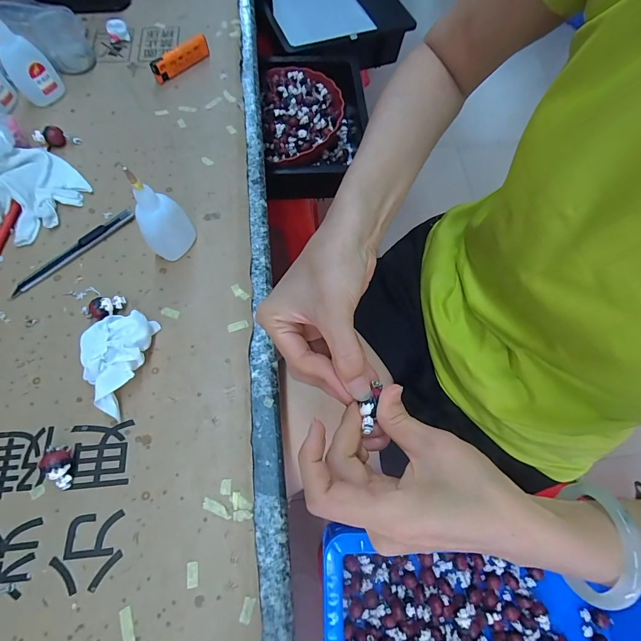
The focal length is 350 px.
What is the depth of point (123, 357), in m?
0.283
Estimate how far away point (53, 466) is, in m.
0.263
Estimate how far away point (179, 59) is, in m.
0.433
